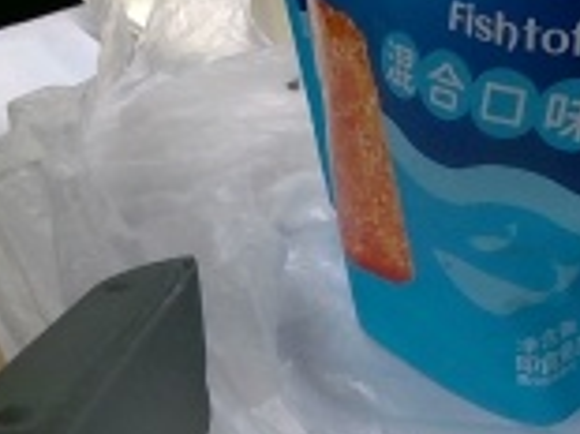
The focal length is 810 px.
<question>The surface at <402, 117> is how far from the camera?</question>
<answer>~19.3 centimetres</answer>
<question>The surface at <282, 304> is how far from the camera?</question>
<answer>~28.4 centimetres</answer>
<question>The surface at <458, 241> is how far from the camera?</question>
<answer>~19.5 centimetres</answer>
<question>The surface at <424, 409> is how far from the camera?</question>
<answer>~23.1 centimetres</answer>
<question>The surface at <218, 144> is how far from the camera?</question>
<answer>~35.0 centimetres</answer>
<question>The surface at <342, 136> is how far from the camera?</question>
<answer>~22.8 centimetres</answer>
